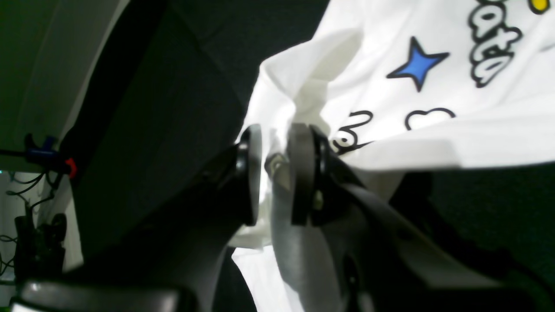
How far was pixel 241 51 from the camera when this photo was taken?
0.918 feet

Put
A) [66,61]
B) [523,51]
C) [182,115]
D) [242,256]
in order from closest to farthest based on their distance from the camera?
[523,51] → [242,256] → [182,115] → [66,61]

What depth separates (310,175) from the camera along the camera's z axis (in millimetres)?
93

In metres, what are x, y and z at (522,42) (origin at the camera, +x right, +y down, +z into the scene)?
(0.132, -0.064, 0.127)

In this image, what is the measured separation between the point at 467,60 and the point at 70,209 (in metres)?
0.748

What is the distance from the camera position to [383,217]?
6.7 cm

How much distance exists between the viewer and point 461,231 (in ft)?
0.472

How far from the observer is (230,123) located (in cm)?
27.6

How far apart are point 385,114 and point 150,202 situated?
1.127 feet

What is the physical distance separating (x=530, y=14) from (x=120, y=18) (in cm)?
65.1

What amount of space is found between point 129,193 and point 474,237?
1.467 ft

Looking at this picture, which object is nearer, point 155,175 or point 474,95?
point 474,95

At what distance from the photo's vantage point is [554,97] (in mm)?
119

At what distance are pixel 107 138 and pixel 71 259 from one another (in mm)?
282

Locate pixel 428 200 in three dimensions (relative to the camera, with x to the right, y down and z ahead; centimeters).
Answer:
(9.5, 2.8, 15.3)

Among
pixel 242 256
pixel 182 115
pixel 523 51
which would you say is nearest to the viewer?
pixel 523 51

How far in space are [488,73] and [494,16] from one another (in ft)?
0.101

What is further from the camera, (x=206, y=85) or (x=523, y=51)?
(x=206, y=85)

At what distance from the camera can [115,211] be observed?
1.359ft

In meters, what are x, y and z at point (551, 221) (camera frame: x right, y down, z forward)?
(0.143, 0.033, 0.121)

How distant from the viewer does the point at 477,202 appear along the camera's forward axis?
14.1 cm

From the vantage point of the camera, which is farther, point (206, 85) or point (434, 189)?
point (206, 85)

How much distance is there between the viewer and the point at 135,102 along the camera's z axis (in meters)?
0.418
